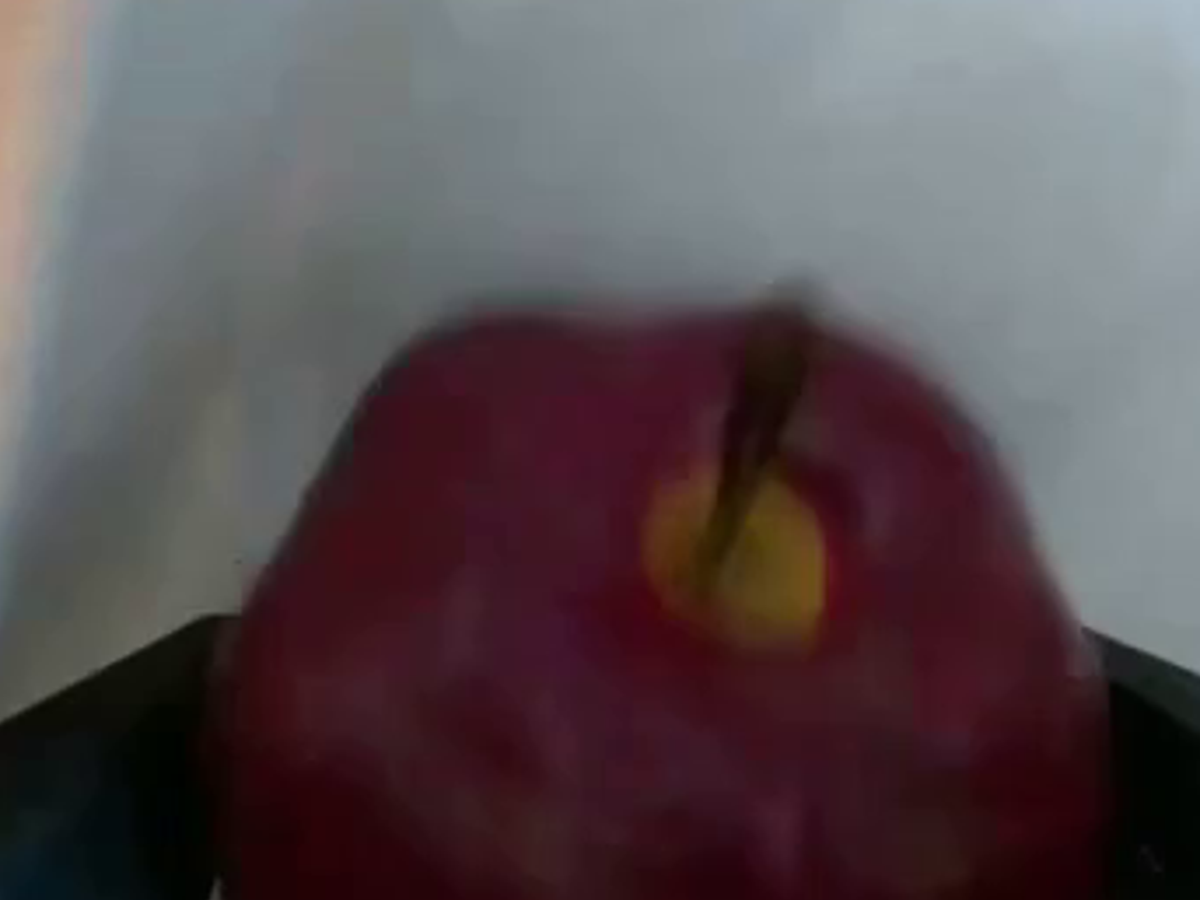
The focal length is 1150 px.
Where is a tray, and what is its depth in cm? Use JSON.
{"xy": [449, 78], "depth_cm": 11.7}
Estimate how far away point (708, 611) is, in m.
0.08
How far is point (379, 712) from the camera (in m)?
0.08
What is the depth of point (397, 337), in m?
0.13
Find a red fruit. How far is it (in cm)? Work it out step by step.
Pixel: (666, 695)
Opposite edges: (215, 700), (1100, 700)
Span in pixels = 1100 - 215 = 885 px
Real span ~ 6.5 cm
Distance from the camera = focal length * real span / span in pixels = 1150 * 6.5 / 885 = 8.4 cm
